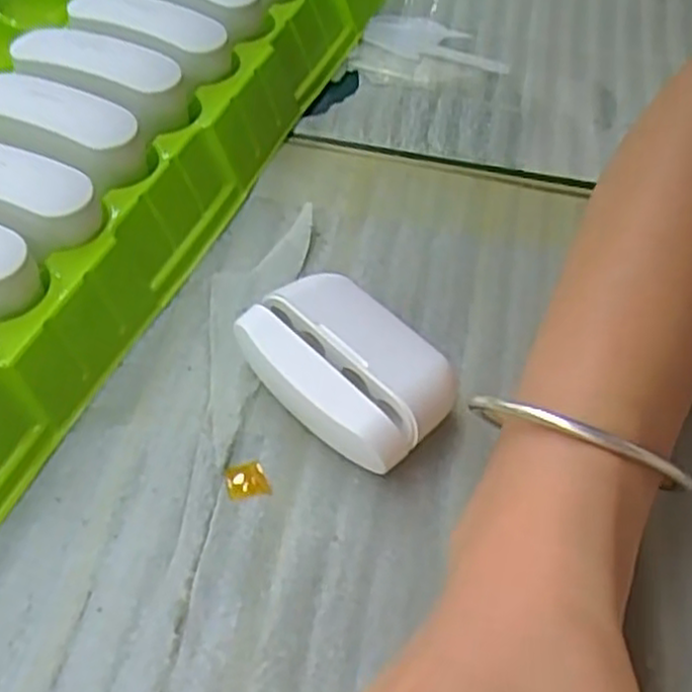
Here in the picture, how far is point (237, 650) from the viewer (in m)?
0.198

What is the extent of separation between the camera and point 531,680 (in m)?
0.142

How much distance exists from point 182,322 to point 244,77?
3.98 inches

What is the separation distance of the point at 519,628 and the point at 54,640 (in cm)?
11.8

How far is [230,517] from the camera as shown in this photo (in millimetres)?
219

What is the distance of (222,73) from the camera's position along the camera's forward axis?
0.963 feet

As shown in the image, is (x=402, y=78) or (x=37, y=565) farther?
(x=402, y=78)

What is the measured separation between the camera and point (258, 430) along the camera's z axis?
0.772ft

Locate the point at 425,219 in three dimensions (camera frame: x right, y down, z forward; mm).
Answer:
(30, -48, 297)

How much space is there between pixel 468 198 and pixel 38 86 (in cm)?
16.1

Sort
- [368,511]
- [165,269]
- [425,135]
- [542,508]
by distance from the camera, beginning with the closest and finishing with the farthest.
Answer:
[542,508]
[368,511]
[165,269]
[425,135]

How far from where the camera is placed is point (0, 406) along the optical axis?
8.40 inches

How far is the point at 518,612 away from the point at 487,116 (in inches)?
9.12

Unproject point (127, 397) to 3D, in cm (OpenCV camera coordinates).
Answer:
(-6.6, 1.6, 23.9)

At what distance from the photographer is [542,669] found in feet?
0.471

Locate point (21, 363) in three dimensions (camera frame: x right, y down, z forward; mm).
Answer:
(-89, 5, 215)

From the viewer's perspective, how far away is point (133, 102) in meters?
0.269

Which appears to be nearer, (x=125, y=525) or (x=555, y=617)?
(x=555, y=617)

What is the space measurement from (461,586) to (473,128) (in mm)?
211

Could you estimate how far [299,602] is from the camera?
20.6 centimetres

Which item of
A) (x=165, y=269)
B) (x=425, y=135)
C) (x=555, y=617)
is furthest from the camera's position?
(x=425, y=135)

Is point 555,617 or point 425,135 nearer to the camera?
point 555,617

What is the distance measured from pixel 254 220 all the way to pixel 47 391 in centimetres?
10.2
